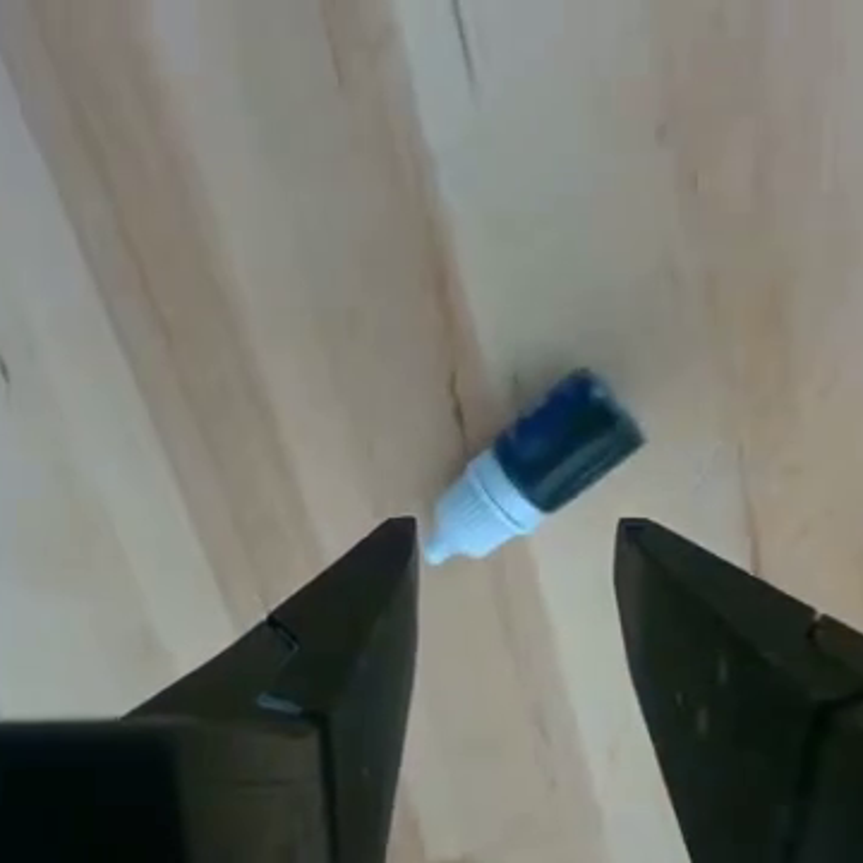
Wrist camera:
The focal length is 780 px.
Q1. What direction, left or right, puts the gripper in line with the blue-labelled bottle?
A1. right

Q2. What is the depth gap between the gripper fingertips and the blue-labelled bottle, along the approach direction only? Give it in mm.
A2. 42mm

